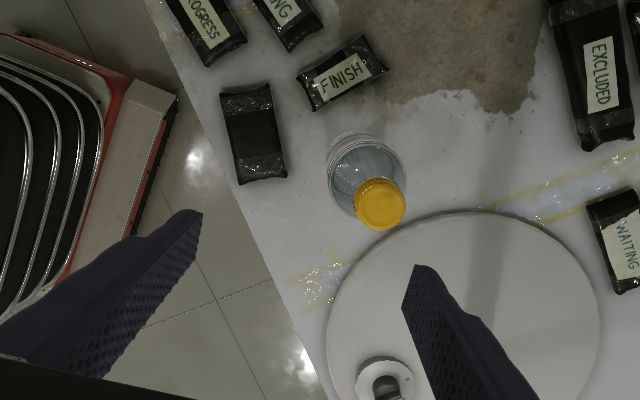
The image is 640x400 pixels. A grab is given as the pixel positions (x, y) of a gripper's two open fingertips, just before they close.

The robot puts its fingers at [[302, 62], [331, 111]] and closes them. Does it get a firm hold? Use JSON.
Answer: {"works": true}

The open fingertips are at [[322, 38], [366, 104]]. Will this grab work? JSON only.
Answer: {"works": true}

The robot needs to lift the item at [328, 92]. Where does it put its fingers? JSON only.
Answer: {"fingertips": [[327, 44], [355, 100]]}

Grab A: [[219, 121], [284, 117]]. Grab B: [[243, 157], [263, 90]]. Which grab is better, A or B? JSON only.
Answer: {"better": "A", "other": "too_narrow"}

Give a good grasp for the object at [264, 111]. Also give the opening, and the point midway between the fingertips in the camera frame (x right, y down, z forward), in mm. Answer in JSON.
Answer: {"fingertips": [[221, 140], [289, 128]], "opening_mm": 75, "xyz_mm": [-70, -71, 468]}

